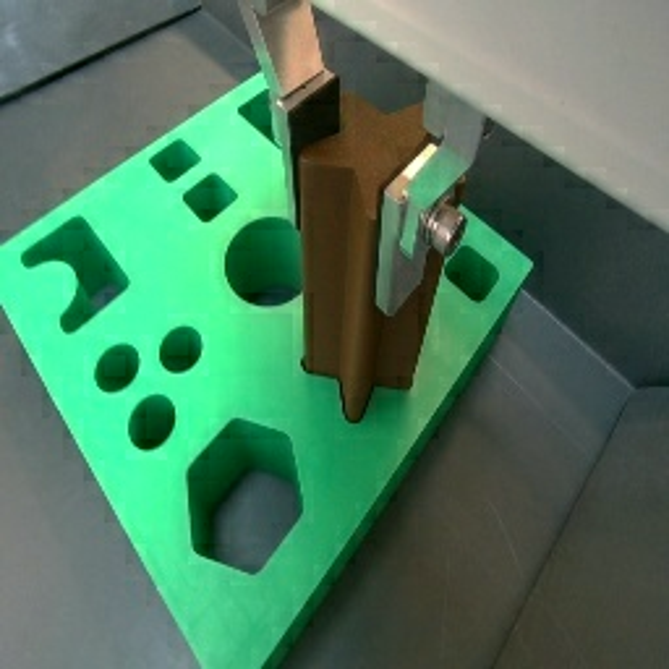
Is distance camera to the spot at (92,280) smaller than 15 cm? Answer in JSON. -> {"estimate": false}
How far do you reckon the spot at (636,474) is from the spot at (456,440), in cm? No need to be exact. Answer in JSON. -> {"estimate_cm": 9}
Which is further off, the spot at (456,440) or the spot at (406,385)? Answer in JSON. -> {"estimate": "spot at (456,440)"}
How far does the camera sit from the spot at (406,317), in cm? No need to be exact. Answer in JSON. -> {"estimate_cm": 17}
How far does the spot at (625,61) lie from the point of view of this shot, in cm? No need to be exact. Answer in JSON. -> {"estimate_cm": 6}
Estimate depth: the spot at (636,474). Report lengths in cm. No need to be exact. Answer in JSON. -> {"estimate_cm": 22}
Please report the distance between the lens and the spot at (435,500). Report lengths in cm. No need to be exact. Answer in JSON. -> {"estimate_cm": 23}
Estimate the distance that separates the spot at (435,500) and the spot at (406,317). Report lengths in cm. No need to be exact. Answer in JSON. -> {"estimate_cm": 10}
